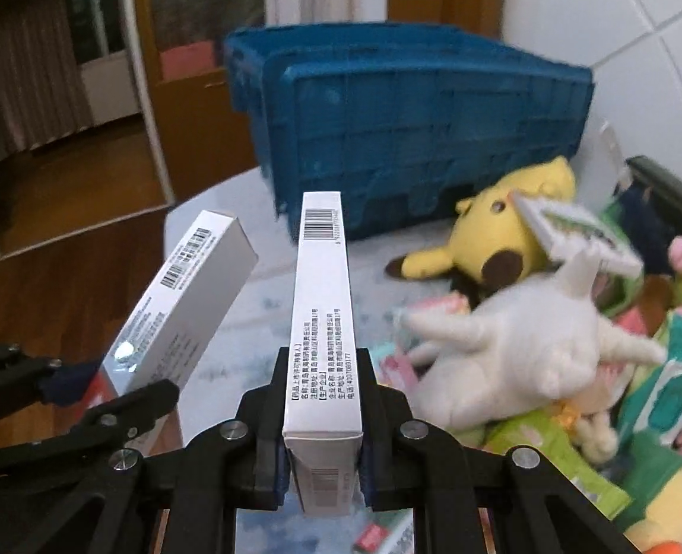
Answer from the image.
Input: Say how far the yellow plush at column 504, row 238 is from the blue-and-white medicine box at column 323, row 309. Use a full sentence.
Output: Between the yellow plush at column 504, row 238 and the blue-and-white medicine box at column 323, row 309, the distance is 35.4 cm.
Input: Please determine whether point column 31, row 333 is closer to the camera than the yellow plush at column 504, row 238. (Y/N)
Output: N.
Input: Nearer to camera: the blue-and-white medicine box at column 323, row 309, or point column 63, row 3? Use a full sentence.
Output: In the comparison between the blue-and-white medicine box at column 323, row 309 and point column 63, row 3, the closer to the camera is the blue-and-white medicine box at column 323, row 309.
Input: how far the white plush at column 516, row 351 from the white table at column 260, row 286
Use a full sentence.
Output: The distance of the white plush at column 516, row 351 from the white table at column 260, row 286 is about 36.0 cm.
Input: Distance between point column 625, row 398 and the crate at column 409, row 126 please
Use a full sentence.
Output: As the crow flies, point column 625, row 398 to the crate at column 409, row 126 is 39.6 cm.
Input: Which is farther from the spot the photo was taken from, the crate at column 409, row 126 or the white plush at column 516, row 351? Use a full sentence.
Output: Of the pair the crate at column 409, row 126 and the white plush at column 516, row 351, the one farther out is the crate.
